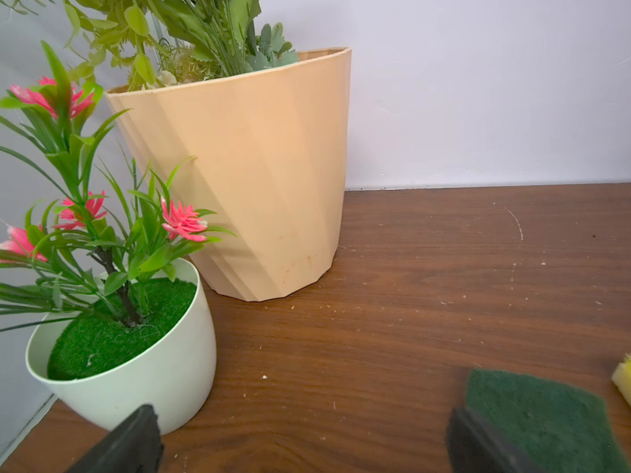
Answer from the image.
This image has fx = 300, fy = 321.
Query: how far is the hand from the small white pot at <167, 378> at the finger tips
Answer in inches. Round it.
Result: about 4 inches
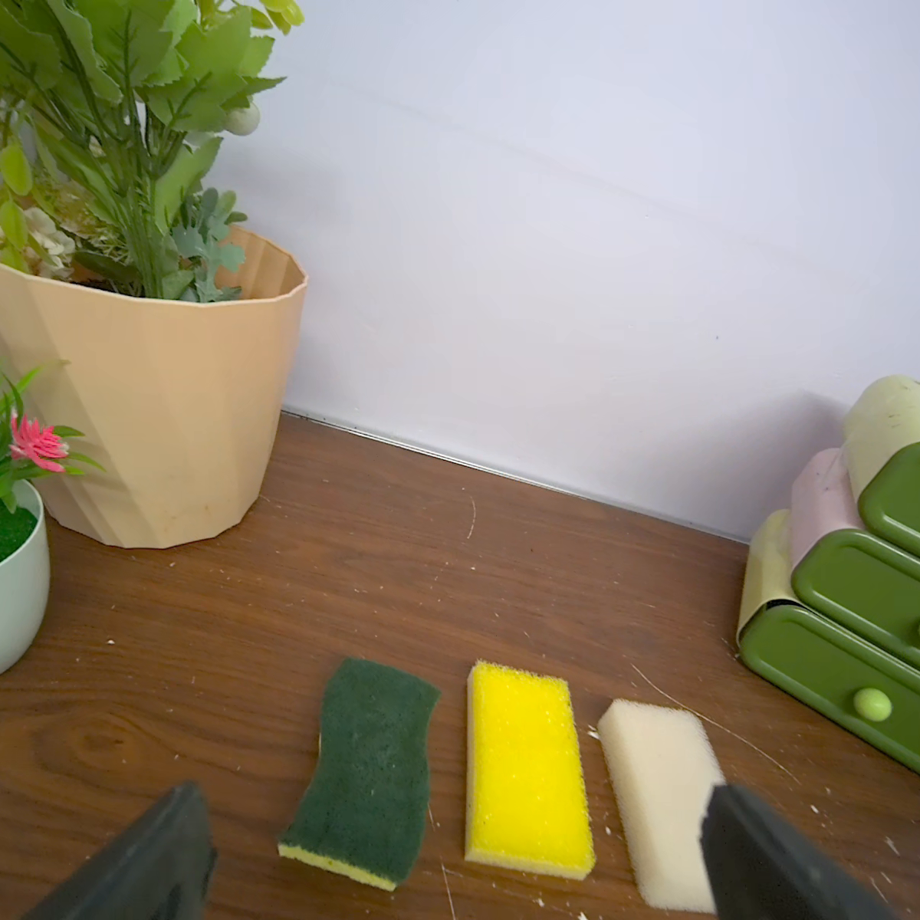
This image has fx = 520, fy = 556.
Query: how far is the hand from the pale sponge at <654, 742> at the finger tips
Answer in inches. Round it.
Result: about 12 inches
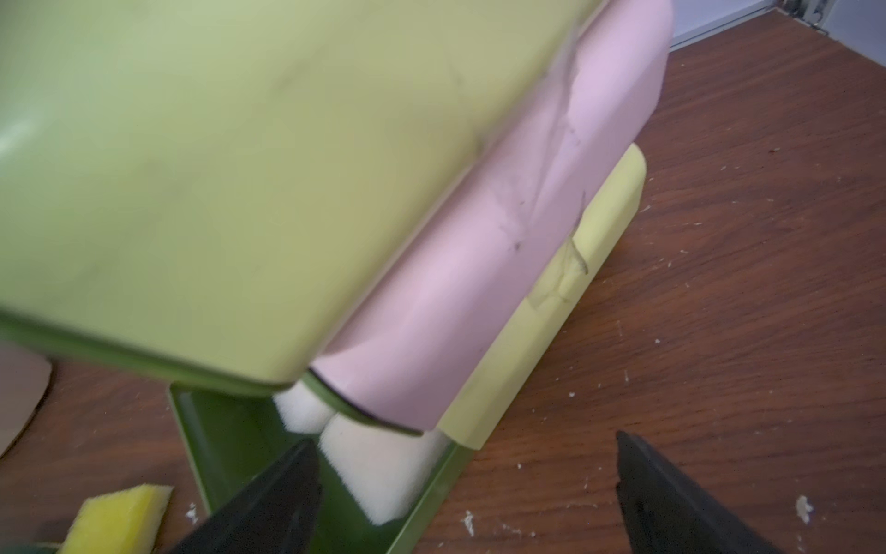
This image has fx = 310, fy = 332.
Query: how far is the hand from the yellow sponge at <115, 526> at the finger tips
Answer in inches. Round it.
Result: about 13 inches
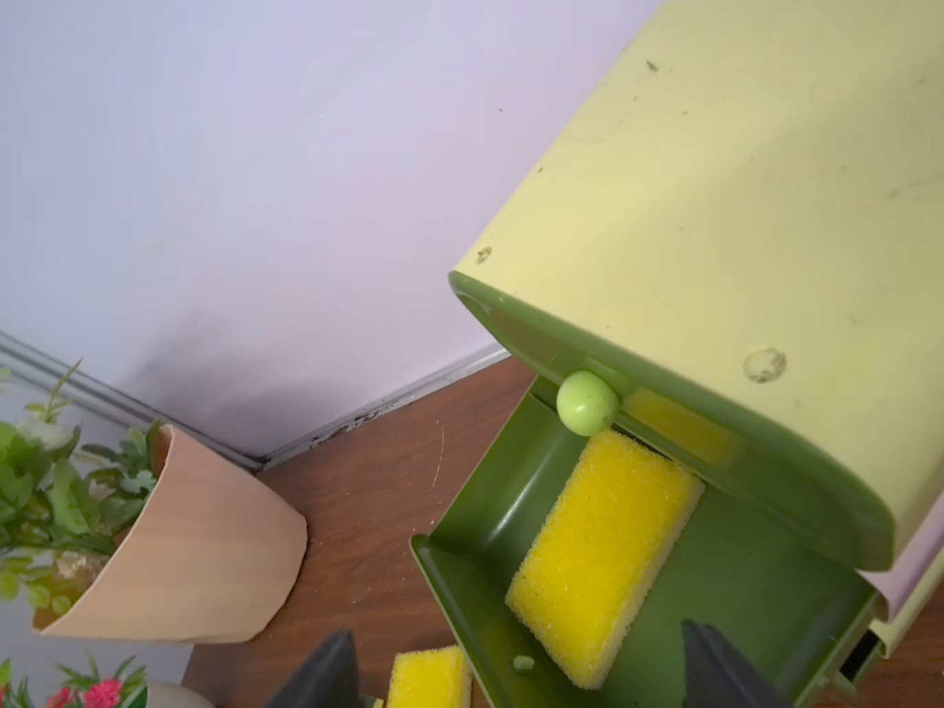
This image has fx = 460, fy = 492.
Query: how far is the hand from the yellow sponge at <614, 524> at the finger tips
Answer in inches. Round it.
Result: about 8 inches
